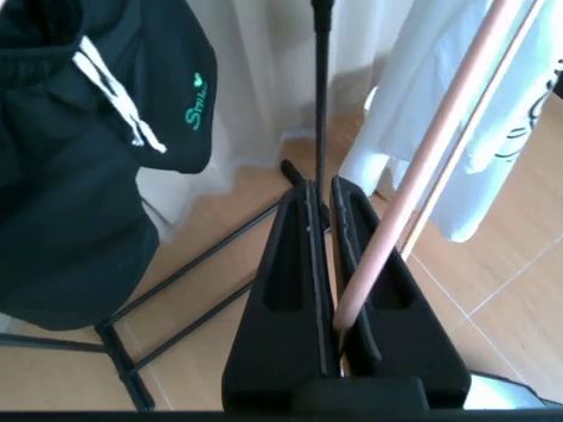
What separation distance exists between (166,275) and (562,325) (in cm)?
118.8

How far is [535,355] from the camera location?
1049 mm

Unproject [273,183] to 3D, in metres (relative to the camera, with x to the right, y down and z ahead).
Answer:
(-0.027, -0.098, 1.364)

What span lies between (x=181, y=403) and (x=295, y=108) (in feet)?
3.170

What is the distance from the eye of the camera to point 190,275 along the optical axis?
1.259 m

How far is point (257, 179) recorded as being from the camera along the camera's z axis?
1.376 meters

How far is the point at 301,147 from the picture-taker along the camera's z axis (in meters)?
1.422

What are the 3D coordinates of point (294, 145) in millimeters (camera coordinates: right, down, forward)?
(49, -241, 1427)

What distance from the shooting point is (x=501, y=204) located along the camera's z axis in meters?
1.251

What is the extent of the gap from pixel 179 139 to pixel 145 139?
14.4 cm

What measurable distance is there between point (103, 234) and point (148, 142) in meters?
0.130

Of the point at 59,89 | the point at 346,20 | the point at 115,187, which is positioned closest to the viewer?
the point at 59,89

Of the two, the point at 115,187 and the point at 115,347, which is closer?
the point at 115,187

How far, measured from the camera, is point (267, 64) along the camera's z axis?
3.377 feet

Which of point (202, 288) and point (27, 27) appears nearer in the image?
point (27, 27)

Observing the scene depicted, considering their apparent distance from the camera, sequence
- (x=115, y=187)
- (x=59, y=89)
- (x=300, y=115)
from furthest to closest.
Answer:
(x=300, y=115), (x=115, y=187), (x=59, y=89)

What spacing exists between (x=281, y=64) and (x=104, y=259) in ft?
2.605

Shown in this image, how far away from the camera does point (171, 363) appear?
1168 millimetres

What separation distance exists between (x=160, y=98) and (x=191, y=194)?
0.722 metres

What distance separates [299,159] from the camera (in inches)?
55.02

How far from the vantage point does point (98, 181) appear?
41.4 cm

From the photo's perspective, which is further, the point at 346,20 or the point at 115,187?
the point at 346,20

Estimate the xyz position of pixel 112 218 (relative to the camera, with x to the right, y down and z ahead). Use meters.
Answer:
(-0.199, 0.009, 0.464)
